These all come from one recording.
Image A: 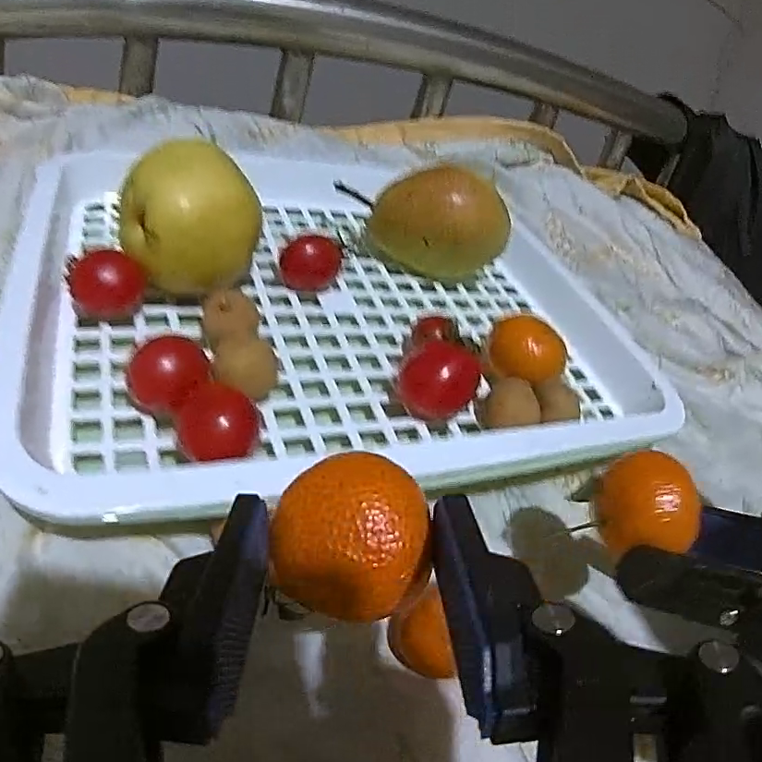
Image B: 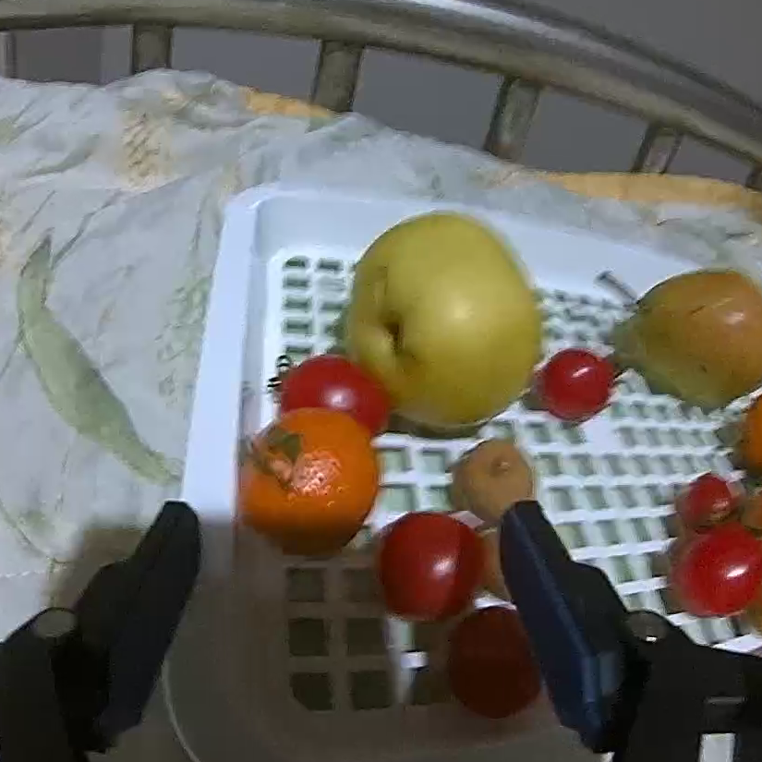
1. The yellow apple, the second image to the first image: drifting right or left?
left
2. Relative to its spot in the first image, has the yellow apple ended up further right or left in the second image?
right
